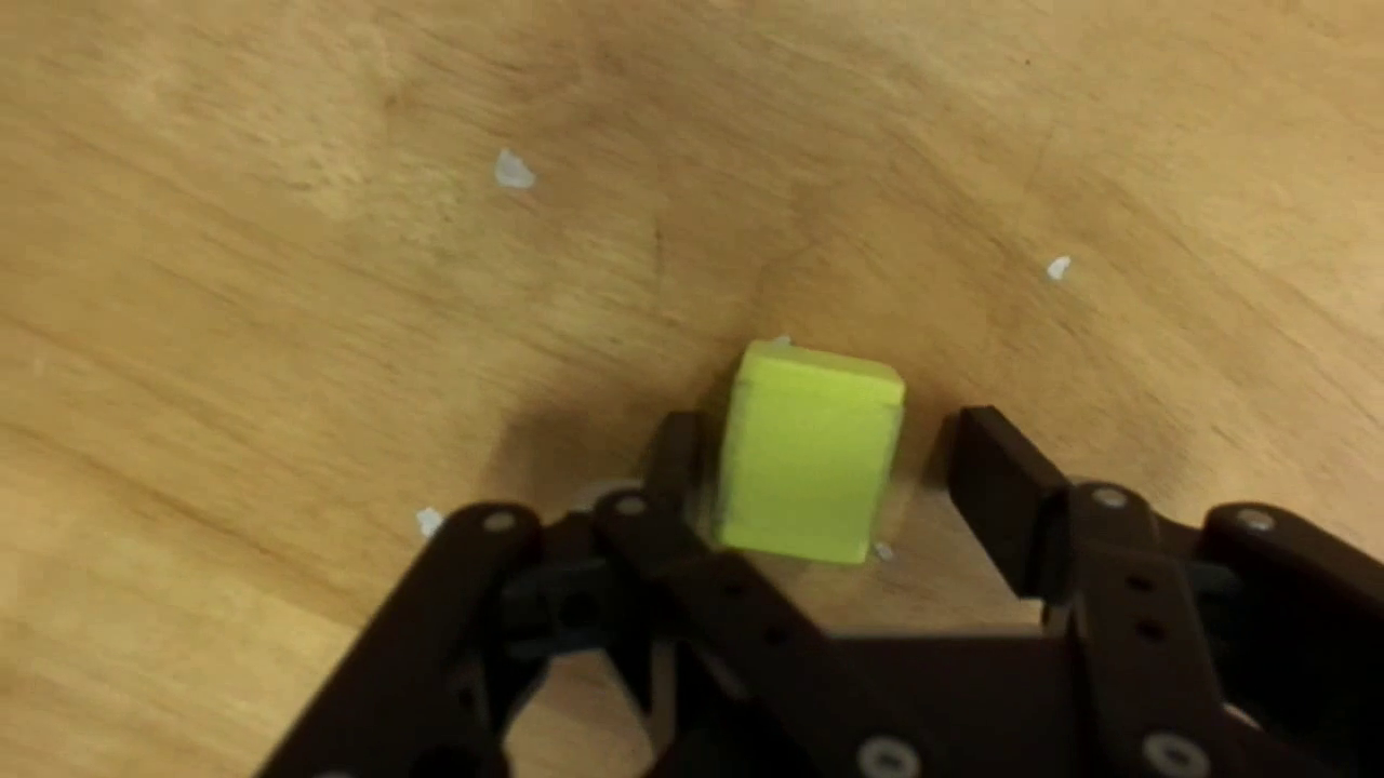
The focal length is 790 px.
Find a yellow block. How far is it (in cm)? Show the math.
Location: (812, 465)
Edges: (720, 432), (888, 478)
Apparent span = √((888 - 720)² + (478 - 432)²) = 174 px
Physical span ≈ 3.4 cm
Depth = focal length × physical span / apparent span = 790 × 3.4 / 174 = 15.4 cm
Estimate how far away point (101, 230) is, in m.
0.160
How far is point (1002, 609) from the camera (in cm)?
18.6
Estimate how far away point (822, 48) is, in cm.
16.1
